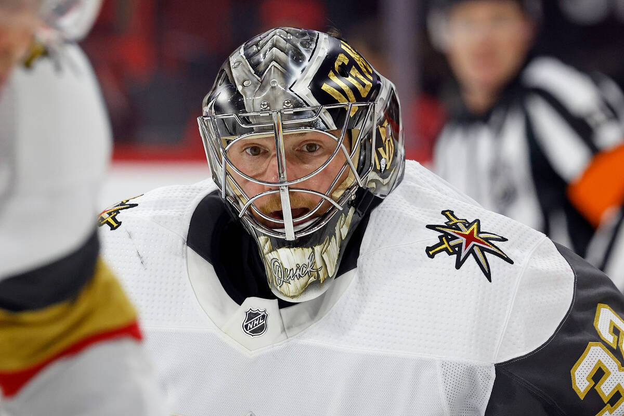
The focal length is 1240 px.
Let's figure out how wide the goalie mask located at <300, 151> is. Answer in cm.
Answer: Maybe 22.4cm.
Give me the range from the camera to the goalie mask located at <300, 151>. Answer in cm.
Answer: Close to 142.9cm.
